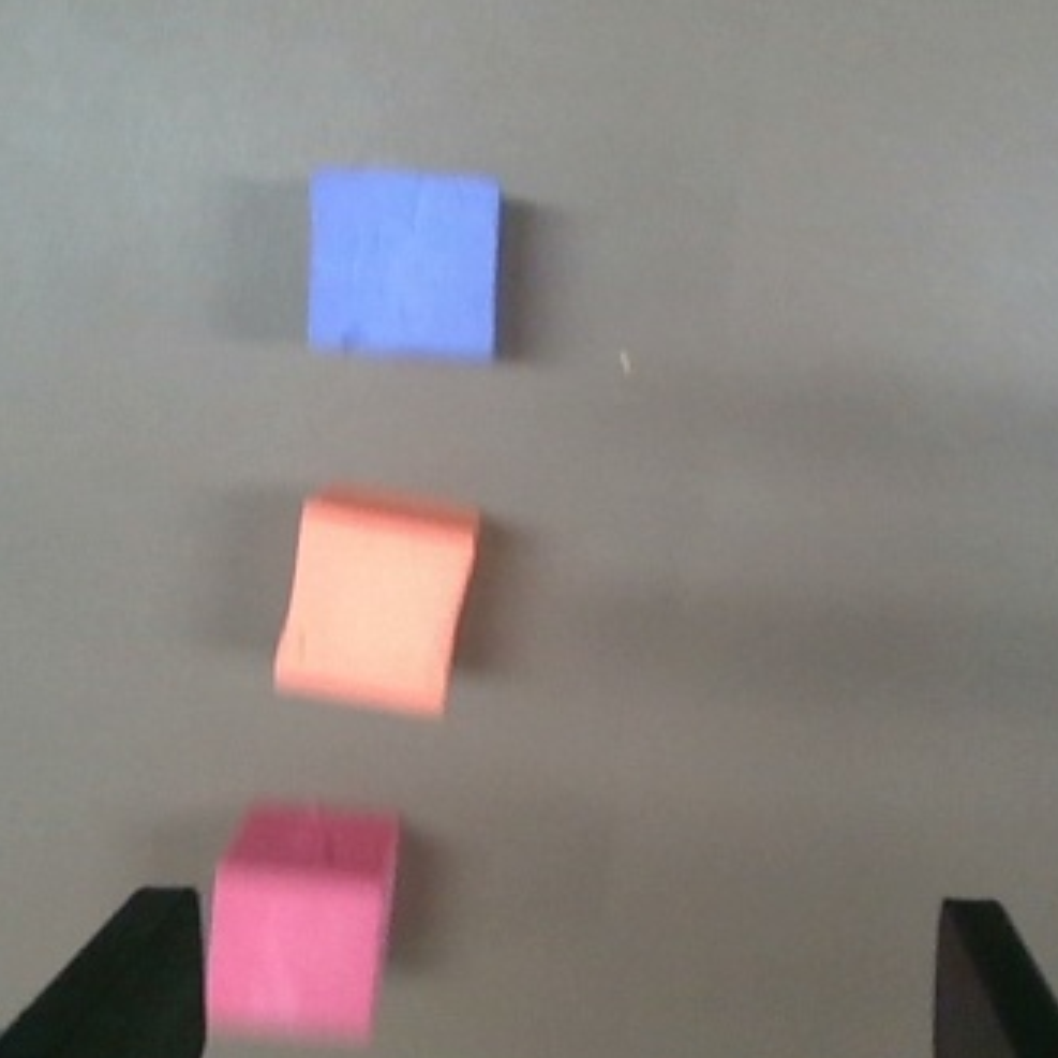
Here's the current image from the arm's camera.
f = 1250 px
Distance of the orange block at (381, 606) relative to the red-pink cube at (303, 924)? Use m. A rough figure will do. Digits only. 0.12
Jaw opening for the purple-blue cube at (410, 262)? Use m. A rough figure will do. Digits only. 0.06
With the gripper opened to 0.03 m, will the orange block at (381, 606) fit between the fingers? no
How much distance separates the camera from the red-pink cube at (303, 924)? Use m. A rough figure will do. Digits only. 0.45
